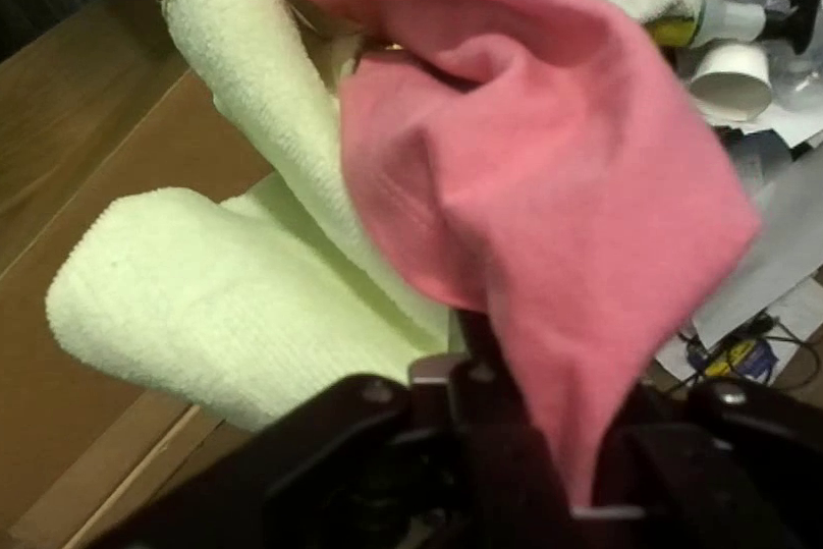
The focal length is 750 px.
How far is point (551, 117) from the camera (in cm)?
14.7
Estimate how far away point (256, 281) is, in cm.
17.2
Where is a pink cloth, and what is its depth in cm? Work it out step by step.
Pixel: (554, 210)
Edges: (364, 225), (631, 21)
Size in pixels = √((631 − 364)² + (225 − 21)²) = 336 px
Actual size ≈ 6.6 cm
Depth = focal length × actual size ÷ size in pixels = 750 × 6.6 ÷ 336 = 14.7 cm
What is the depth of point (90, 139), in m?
0.754
